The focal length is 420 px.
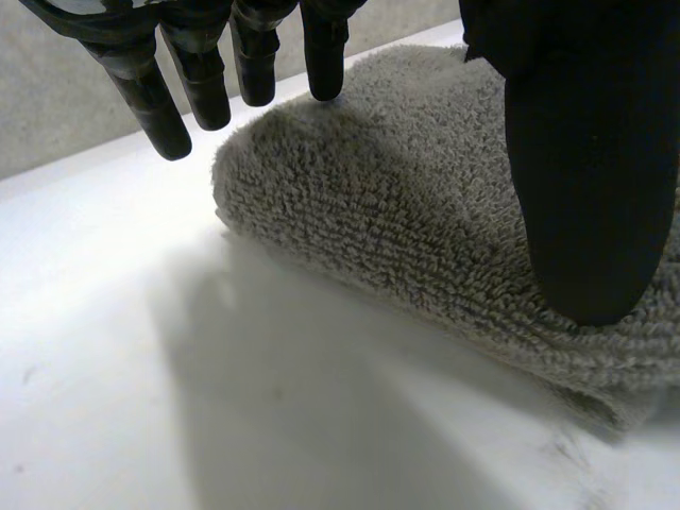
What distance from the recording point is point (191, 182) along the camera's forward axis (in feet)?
1.534

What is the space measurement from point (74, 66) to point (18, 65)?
0.197 ft

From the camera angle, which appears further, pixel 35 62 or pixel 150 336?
pixel 35 62

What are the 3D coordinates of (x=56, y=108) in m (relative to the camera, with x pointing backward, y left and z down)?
(-0.551, 0.379, -0.200)

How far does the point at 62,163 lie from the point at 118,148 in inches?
2.98

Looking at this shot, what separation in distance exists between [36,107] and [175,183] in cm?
24.9

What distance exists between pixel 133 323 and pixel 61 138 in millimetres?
392

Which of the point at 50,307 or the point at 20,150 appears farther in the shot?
the point at 20,150

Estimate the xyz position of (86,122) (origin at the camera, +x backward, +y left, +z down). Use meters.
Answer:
(-0.573, 0.353, -0.189)

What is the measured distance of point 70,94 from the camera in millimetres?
553

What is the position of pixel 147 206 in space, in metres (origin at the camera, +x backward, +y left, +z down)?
(-0.438, 0.204, -0.055)

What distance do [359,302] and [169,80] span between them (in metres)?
0.496

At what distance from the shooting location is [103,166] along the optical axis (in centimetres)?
52.3

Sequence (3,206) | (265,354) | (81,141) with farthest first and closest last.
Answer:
1. (81,141)
2. (3,206)
3. (265,354)

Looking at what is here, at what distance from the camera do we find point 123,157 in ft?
1.754

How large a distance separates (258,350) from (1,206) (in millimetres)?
395

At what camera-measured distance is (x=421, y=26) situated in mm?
806

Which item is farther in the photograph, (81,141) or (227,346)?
(81,141)

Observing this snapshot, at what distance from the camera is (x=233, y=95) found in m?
0.661

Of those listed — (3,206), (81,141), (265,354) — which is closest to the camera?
(265,354)

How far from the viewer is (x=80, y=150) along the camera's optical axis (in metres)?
0.578

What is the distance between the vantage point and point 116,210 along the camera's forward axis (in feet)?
1.438

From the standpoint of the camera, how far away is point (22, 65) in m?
0.518
